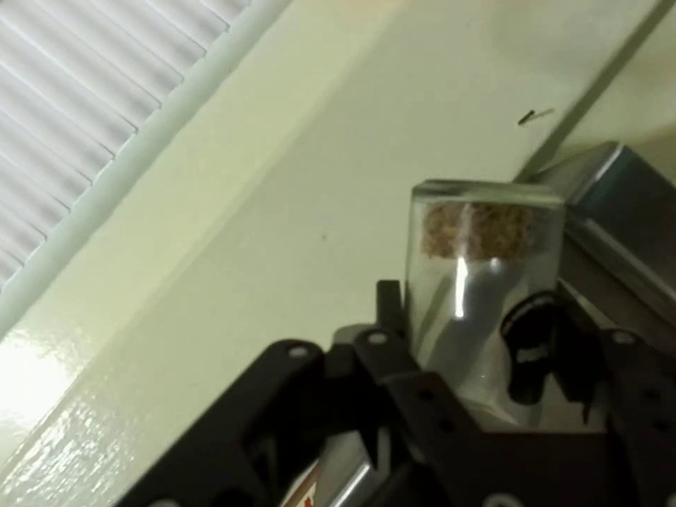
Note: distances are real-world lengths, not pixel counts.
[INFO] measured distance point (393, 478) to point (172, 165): 30.8 centimeters.
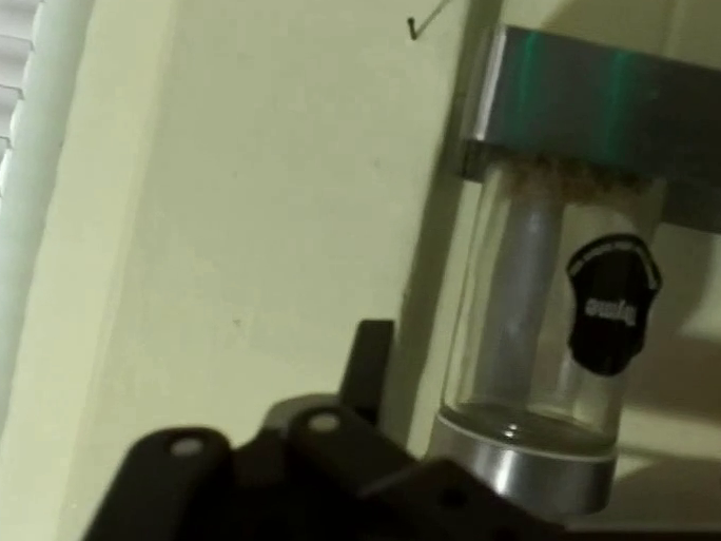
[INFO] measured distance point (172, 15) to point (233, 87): 2.8 centimeters.
